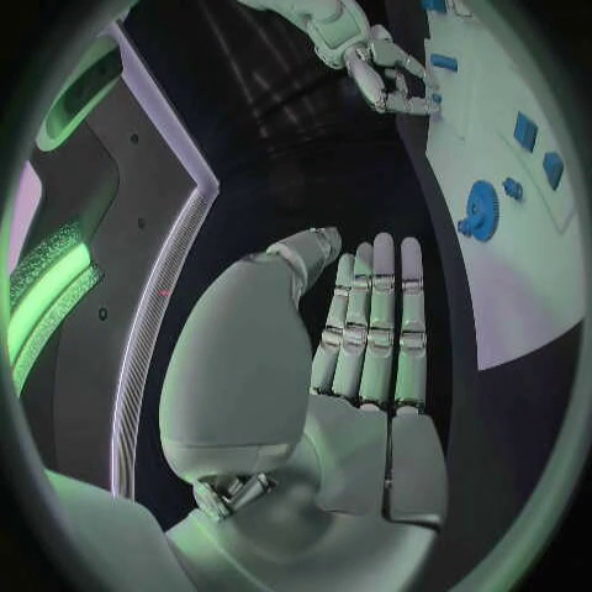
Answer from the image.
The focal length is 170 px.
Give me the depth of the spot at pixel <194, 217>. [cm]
About 142.8 cm from the camera.

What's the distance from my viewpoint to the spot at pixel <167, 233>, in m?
I'd estimate 1.271 m.

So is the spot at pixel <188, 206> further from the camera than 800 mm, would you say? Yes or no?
yes

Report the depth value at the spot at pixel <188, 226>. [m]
That's 1.393 m.

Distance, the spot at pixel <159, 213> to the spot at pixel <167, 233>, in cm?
The distance is about 17.3 cm.

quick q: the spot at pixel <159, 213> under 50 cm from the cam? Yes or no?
no

